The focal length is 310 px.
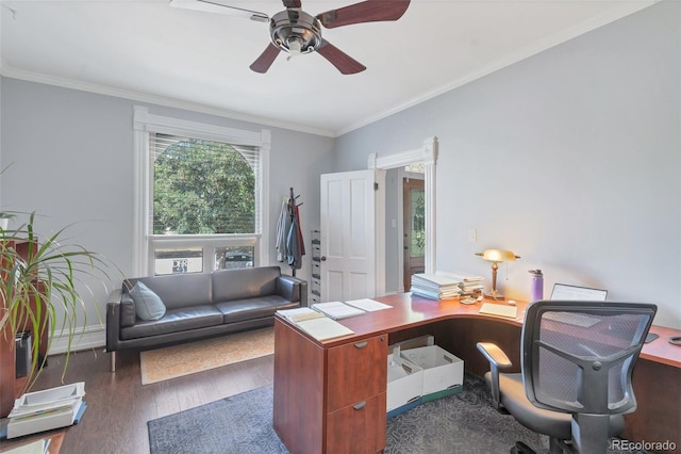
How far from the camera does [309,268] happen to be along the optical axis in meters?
4.60

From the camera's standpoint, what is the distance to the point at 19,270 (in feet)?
3.27

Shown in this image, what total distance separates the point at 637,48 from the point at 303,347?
8.88ft

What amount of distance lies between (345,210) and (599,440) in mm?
3215

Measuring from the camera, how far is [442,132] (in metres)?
3.12

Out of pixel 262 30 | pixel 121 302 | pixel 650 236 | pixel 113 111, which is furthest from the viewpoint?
pixel 113 111

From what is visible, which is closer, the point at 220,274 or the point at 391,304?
the point at 391,304

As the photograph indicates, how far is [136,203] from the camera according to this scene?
3.40m

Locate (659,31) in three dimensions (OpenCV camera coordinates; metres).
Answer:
(1.90, -1.17, 1.84)

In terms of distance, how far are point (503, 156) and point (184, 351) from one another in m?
3.53

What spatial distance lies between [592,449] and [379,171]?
3.16m

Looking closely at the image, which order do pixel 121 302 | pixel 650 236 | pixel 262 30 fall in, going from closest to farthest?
1. pixel 650 236
2. pixel 262 30
3. pixel 121 302

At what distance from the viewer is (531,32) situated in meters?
2.23

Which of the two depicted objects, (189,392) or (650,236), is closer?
(650,236)

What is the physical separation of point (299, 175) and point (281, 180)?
30cm

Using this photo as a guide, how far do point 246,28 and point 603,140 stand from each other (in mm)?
2575

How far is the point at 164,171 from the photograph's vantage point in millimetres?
3594

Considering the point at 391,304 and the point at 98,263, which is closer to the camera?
the point at 391,304

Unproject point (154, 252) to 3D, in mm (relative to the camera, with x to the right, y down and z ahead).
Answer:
(-2135, 287, 3541)

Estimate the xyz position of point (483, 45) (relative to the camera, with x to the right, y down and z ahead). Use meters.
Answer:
(1.11, -1.41, 2.39)

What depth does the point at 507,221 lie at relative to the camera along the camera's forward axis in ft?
8.48

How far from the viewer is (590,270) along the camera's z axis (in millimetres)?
2111

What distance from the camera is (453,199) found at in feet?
9.93
